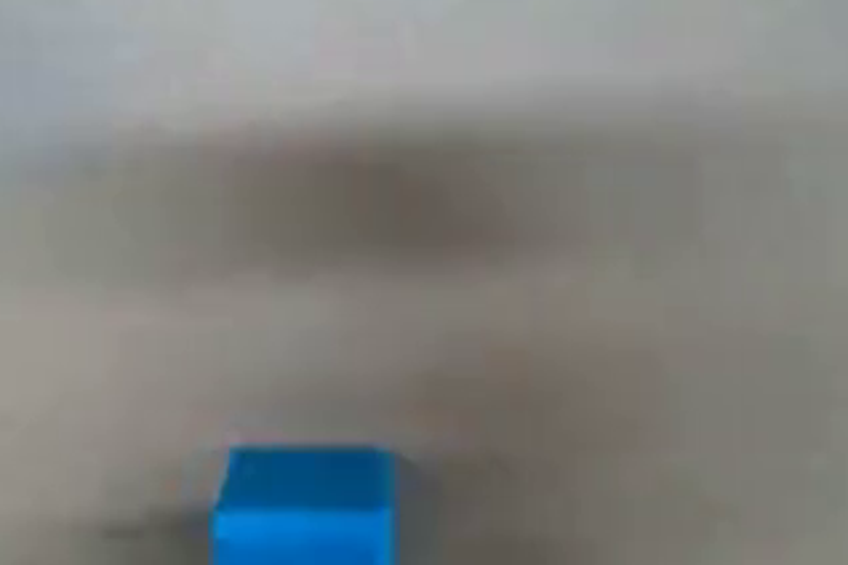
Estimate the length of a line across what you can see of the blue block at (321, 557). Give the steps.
Real size ~ 3.6 cm
Edges: (212, 557), (398, 557)
Apparent size = 398 - 212 = 186 px
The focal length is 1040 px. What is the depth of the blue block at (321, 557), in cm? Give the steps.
Depth = focal length * real size / apparent size = 1040 * 3.6 / 186 = 20.1 cm
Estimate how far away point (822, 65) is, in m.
0.201
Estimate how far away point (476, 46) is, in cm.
20.2
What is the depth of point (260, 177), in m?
0.211
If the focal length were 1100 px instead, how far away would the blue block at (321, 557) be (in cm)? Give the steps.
Depth = focal length * real size / apparent size = 1100 * 3.6 / 186 = 21.3 cm
